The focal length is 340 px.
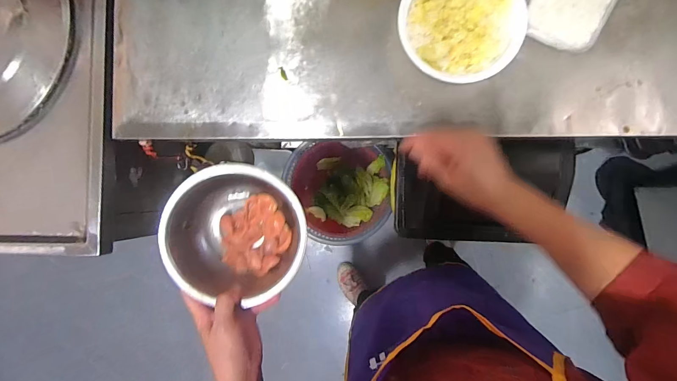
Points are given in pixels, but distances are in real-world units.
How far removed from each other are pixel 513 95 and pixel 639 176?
880mm

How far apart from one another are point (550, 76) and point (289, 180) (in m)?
0.705

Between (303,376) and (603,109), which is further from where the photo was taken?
(303,376)

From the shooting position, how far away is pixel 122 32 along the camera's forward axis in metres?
0.534

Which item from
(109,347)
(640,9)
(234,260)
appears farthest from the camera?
(109,347)

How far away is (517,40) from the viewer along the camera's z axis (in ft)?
1.513

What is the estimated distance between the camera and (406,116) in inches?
20.32

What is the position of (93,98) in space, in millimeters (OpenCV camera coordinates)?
(-402, -151, 559)

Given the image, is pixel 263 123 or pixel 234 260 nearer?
pixel 234 260

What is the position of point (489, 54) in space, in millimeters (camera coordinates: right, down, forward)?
(207, -186, 466)

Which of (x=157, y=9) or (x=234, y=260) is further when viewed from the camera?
(x=157, y=9)

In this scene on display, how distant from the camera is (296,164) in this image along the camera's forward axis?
1016 millimetres

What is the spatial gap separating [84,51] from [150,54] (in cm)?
13.1

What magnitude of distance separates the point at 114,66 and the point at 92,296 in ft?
4.510

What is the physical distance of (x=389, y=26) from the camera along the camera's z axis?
51.4cm

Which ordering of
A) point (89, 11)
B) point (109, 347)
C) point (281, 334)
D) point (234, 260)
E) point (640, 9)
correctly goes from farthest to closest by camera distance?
point (109, 347) → point (281, 334) → point (89, 11) → point (640, 9) → point (234, 260)

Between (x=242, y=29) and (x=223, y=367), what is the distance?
18.18 inches

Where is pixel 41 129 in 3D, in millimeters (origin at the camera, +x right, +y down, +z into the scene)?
(-504, -103, 578)

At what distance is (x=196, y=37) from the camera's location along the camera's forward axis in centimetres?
51.9

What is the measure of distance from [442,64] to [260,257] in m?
0.365

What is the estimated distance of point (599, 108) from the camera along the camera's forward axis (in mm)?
505

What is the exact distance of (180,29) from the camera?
52.2 centimetres

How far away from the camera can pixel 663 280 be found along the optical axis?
0.311 metres
